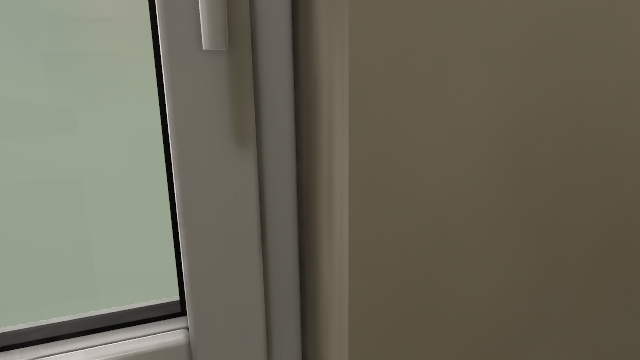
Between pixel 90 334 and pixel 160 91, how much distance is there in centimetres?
20.4

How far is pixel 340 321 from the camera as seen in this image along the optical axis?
0.974 ft

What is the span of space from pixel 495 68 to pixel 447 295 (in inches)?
6.41

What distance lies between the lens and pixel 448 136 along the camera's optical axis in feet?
0.913

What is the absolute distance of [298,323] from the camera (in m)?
0.393

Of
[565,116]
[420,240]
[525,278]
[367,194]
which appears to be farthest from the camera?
[525,278]

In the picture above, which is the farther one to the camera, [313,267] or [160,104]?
[313,267]

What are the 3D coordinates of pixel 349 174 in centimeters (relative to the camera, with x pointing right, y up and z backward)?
(1.8, 0.3, -25.9)

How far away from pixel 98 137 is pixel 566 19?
37.5 cm

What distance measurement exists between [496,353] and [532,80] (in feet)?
0.705

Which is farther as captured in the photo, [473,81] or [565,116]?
[565,116]

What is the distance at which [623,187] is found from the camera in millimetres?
351

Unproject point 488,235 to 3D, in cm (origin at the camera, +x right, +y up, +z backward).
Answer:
(12.4, -4.1, -31.0)

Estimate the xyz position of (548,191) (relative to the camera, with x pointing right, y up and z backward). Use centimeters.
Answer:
(17.4, -0.9, -32.1)

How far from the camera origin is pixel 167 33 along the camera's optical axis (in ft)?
0.923

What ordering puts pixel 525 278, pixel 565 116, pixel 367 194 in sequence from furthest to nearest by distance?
pixel 525 278, pixel 565 116, pixel 367 194

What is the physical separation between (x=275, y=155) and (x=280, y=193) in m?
0.033

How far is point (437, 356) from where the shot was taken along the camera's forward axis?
0.319m

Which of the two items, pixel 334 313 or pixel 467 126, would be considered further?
pixel 334 313

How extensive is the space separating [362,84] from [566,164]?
184mm

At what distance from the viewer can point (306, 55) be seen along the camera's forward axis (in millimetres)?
310

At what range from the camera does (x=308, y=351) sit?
15.08 inches

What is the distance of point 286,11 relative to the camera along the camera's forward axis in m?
0.327
